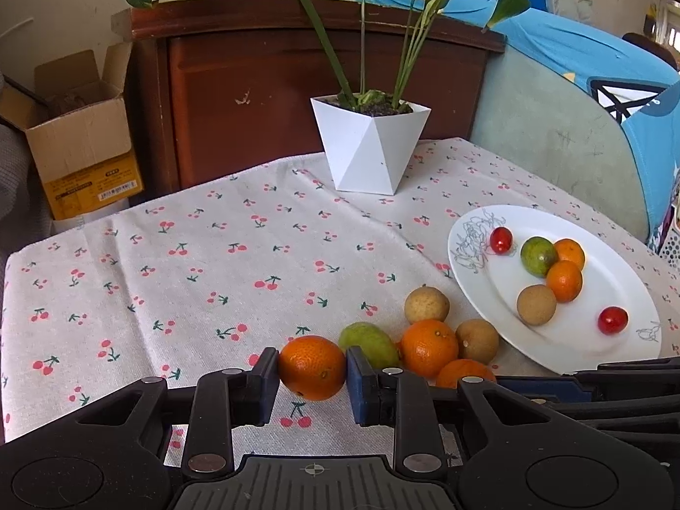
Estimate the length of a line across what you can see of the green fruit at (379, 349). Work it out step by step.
True size: about 3.3 cm
Edge pixels: (343, 329), (399, 360)
Size in the image = sqrt((399 - 343)^2 + (360 - 329)^2) = 64 px
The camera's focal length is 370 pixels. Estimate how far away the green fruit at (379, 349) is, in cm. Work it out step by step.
Distance = focal length * true size / size in the image = 370 * 3.3 / 64 = 19.1 cm
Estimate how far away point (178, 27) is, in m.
0.225
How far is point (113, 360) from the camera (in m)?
0.178
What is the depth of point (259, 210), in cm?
31.2
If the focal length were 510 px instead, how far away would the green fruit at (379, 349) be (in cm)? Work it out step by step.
Distance = focal length * true size / size in the image = 510 * 3.3 / 64 = 26.3 cm
